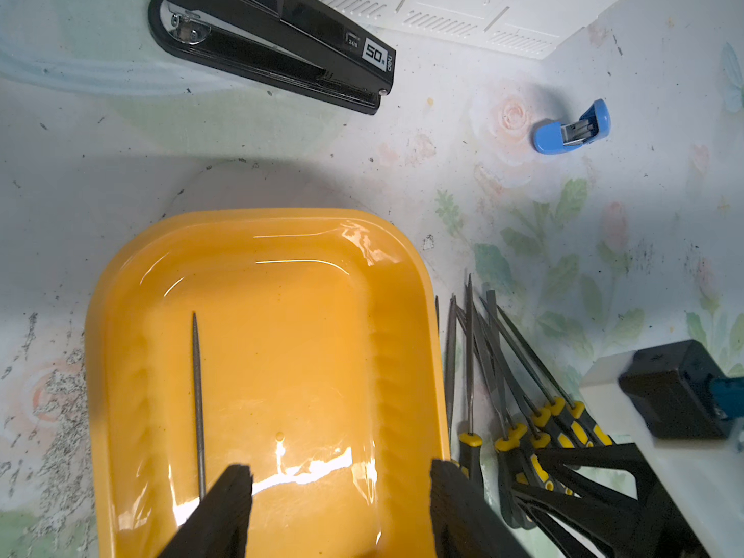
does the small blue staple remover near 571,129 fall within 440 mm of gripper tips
Yes
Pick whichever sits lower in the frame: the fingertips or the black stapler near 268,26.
The fingertips
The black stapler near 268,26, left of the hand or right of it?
Left
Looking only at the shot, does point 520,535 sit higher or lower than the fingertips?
Lower
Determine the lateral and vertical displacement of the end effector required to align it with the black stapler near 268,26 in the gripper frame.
Left by 3.9 cm, up by 11.6 cm
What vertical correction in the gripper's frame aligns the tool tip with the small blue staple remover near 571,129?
Up by 5.7 cm
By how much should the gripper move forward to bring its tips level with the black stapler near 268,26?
16.2 cm
